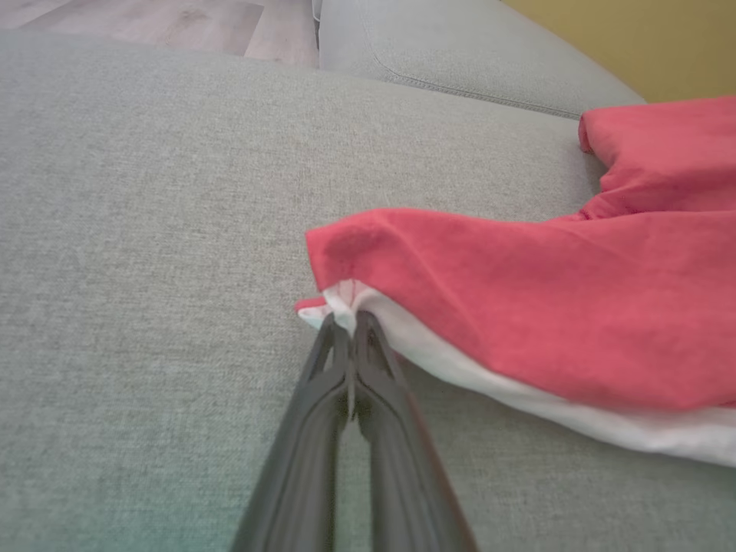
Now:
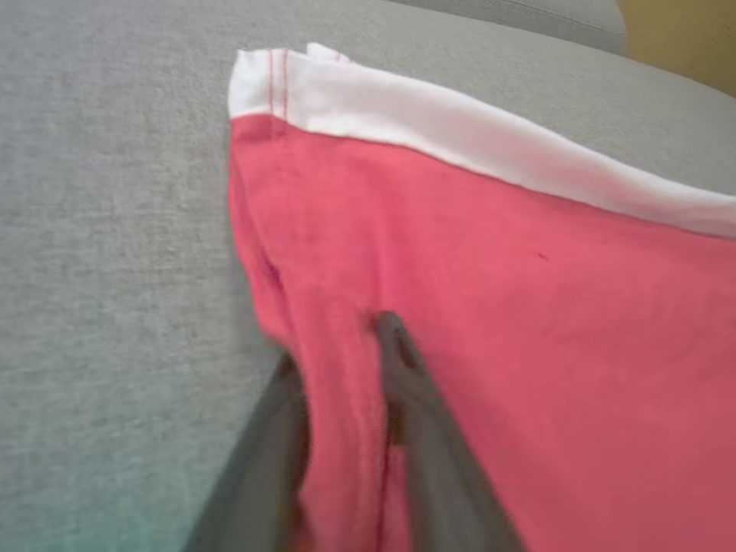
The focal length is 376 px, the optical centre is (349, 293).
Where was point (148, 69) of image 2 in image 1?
[361, 99]
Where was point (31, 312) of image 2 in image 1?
[328, 150]
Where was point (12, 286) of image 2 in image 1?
[321, 143]
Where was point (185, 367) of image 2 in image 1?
[385, 174]
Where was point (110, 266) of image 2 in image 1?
[355, 145]
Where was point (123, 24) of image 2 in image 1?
[347, 86]
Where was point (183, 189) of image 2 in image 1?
[380, 132]
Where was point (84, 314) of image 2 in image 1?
[346, 154]
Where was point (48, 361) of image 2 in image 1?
[335, 162]
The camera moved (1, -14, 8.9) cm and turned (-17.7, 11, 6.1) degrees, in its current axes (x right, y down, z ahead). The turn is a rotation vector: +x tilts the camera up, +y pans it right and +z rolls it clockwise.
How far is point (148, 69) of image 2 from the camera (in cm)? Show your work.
In image 1: (361, 99)
Lens distortion: small
Corrected for the turn = (361, 99) rotated by (17.7, -11, -6.1) degrees = (247, -86)
Disparity in y = -86 − 69 = -155 px
Pixels from centre = -86 − 293 = -379 px
Depth = (focal length × move down − pixels from centre × move ahead) ÷ disparity = (376 × (-14) − (-379) × 8.9) ÷ (-155) = (-5264 − (-3373.1)) ÷ (-155) = -1890.9 ÷ (-155) = 12.2 cm
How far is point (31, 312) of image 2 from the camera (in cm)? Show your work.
In image 1: (328, 150)
Lens distortion: too large to triangulate
Depth ≈ 8.0 cm
